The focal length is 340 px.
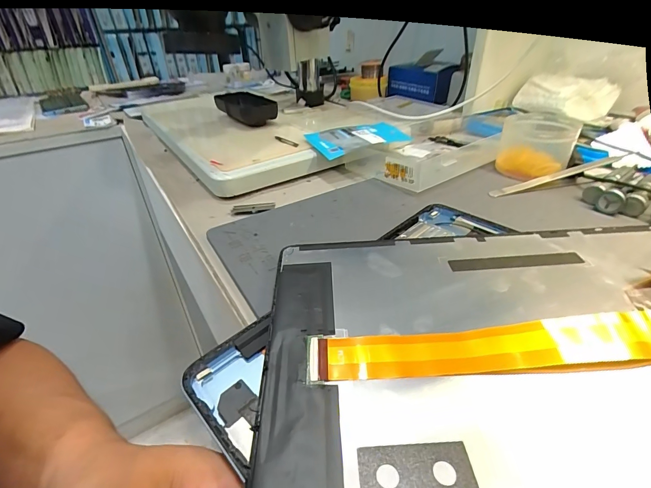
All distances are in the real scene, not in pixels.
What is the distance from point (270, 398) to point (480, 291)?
129 millimetres

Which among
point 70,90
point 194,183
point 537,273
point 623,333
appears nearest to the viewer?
point 623,333

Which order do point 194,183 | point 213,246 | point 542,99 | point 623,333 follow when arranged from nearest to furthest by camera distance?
point 623,333 < point 213,246 < point 194,183 < point 542,99

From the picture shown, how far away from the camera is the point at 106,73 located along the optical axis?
96.1cm

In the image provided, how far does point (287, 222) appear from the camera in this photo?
11.19 inches

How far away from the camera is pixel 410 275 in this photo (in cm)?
20.4

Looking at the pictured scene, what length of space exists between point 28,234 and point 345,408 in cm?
81.7

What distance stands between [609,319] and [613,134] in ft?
1.05

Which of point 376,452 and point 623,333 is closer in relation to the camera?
point 376,452

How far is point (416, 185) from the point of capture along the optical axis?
1.008 feet

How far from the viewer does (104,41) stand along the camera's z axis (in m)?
0.93

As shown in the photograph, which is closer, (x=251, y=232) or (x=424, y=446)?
(x=424, y=446)

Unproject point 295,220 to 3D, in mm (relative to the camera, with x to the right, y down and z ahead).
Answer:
(-25, -20, 285)

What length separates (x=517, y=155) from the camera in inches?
13.13

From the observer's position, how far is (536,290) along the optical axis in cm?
19.0

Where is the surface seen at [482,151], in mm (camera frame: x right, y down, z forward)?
(181, -106, 394)

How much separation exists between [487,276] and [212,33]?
0.41 metres

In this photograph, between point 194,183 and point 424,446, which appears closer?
point 424,446

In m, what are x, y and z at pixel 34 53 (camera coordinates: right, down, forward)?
(-0.737, -0.481, 0.867)

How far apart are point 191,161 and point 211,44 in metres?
0.18

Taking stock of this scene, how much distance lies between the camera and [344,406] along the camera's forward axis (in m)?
0.14

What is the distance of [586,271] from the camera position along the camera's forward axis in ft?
0.65

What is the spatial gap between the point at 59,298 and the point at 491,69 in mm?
896
